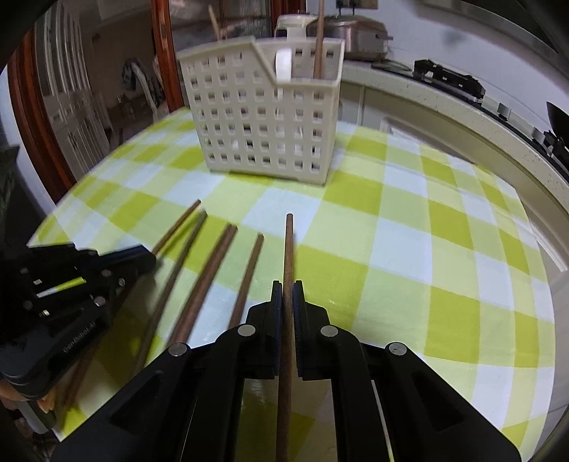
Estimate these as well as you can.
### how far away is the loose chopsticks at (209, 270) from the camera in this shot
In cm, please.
15.8 centimeters

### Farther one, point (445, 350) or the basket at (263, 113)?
the basket at (263, 113)

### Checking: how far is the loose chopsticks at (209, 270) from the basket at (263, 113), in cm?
14.1 centimeters

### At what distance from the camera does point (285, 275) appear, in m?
0.150 meters

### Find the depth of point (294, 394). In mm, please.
103 millimeters

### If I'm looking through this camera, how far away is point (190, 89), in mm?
165 millimeters

